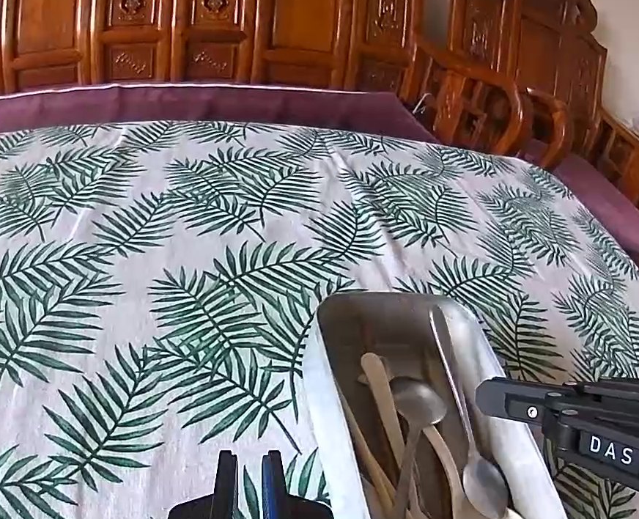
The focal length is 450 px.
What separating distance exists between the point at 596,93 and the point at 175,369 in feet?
5.89

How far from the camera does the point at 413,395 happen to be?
29.2cm

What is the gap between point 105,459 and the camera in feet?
0.72

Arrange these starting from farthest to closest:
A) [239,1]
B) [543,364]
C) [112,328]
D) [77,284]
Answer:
[239,1], [543,364], [77,284], [112,328]

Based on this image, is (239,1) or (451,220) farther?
(239,1)

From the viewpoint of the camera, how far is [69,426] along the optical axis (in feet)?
0.75

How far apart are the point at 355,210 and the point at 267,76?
0.86 meters

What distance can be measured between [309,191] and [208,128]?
198mm

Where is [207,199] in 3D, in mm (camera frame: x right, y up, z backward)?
(-113, 64, -453)

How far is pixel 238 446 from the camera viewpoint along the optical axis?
0.25 meters

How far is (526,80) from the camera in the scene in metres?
1.36

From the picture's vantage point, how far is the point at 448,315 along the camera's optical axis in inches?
12.52

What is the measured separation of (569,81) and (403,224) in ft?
4.55

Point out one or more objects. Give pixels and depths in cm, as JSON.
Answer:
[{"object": "leaf-print tablecloth", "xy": [32, 324], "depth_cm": 28.3}, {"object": "metal tray", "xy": [541, 478], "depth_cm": 21.9}]

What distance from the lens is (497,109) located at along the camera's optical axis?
91.0cm

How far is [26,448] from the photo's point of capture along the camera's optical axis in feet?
0.68

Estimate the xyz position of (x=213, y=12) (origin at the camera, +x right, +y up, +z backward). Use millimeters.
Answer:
(-253, 691, -1080)

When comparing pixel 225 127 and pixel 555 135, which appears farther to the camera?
pixel 555 135
